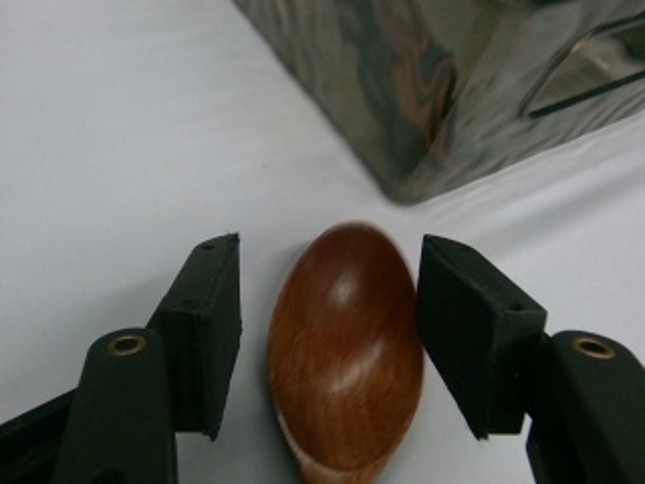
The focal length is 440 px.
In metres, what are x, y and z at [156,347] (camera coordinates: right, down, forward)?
(-0.026, 0.016, 0.065)

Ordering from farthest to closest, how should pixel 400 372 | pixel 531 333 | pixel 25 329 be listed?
pixel 25 329 > pixel 400 372 > pixel 531 333

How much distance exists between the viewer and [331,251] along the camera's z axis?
0.114 metres

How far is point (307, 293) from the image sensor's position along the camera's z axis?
106 mm

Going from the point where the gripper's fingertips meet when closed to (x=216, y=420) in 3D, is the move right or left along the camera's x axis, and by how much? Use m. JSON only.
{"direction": "left", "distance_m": 0.021}

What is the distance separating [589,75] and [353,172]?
14.6cm

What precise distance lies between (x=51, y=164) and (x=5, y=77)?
0.052 m

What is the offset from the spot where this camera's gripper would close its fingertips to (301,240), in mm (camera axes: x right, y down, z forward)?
(-9, -8, 35)

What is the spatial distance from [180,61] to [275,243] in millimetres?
99

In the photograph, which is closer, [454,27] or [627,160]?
[454,27]

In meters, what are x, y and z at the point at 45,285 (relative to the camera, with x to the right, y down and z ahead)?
(-0.084, 0.013, 0.126)

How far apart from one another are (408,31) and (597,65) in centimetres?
16.2

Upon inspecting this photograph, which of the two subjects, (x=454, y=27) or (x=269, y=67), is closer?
(x=454, y=27)

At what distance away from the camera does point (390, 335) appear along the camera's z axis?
101 millimetres

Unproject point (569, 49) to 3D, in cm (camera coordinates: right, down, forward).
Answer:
(6.8, -5.3, 12.5)

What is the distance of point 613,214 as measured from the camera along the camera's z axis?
17.9cm

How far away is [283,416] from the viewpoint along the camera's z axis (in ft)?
0.352

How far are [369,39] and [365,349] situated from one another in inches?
3.81

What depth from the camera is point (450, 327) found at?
3.39 inches

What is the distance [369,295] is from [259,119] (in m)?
0.099

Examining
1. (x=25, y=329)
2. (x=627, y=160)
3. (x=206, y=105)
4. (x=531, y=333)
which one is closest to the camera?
(x=531, y=333)

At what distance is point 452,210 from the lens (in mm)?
167

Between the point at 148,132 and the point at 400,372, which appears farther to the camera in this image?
the point at 148,132

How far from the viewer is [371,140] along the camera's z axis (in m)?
0.159

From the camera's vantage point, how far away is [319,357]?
0.097 m

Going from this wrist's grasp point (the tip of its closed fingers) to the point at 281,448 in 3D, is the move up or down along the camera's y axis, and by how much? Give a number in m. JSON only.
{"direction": "down", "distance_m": 0.047}

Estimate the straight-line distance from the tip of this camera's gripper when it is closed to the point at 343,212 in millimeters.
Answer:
48
